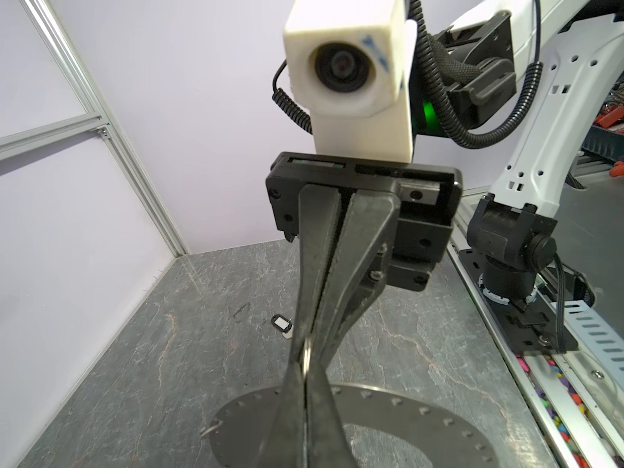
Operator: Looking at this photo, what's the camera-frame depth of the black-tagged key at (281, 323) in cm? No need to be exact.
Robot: 49
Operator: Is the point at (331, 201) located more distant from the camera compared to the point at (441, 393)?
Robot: No
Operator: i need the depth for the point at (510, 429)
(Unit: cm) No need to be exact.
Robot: 30
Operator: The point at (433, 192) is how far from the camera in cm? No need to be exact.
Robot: 13
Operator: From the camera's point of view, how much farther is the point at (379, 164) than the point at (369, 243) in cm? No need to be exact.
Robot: 2
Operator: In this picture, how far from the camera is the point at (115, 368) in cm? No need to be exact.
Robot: 49
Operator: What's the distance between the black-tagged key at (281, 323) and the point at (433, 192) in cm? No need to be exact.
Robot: 41
